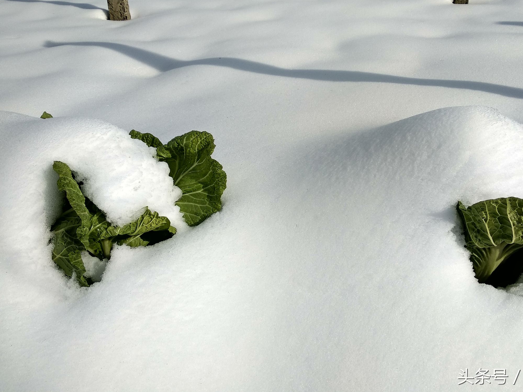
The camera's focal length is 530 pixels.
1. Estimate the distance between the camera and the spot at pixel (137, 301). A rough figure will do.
93cm
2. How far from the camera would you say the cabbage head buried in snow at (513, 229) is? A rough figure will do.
88cm
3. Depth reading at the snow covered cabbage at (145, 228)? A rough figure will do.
97cm
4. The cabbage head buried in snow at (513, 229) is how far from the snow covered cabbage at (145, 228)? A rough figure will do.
65cm
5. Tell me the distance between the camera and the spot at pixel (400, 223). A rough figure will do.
98cm
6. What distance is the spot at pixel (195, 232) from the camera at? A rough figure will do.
104cm
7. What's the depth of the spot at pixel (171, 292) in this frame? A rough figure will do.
94cm
